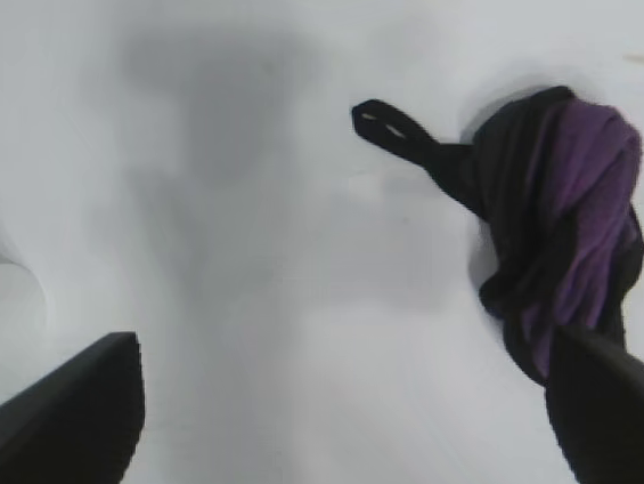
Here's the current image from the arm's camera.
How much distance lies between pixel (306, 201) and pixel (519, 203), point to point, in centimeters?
10.3 centimeters
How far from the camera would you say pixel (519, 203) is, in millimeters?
223 millimeters
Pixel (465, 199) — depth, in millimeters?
251 millimeters
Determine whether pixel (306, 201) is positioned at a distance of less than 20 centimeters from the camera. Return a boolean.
false
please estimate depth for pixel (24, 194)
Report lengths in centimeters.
33.9 centimeters
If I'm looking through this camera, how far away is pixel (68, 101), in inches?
12.7 inches
